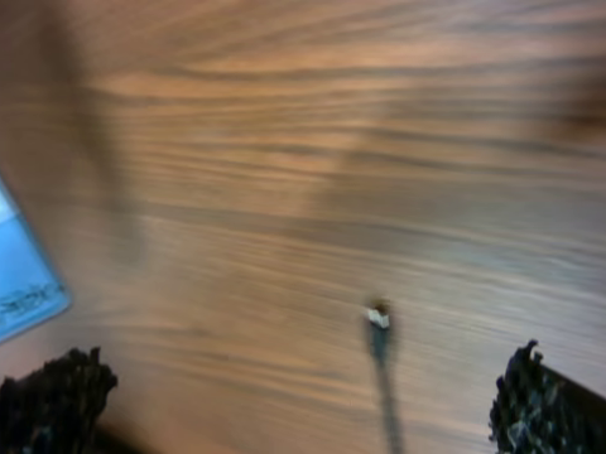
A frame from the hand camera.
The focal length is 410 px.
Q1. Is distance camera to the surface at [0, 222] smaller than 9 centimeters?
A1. No.

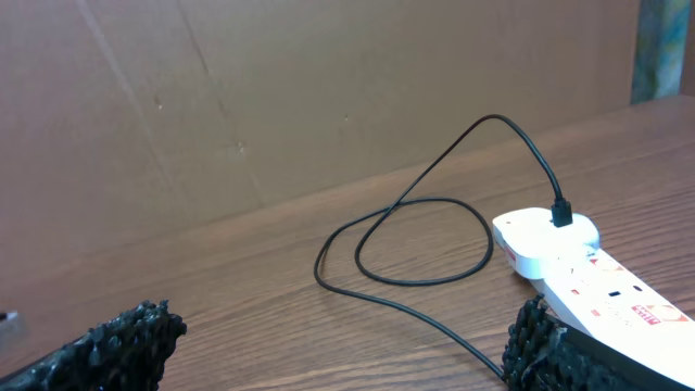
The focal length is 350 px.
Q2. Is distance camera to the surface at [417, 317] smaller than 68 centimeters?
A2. Yes.

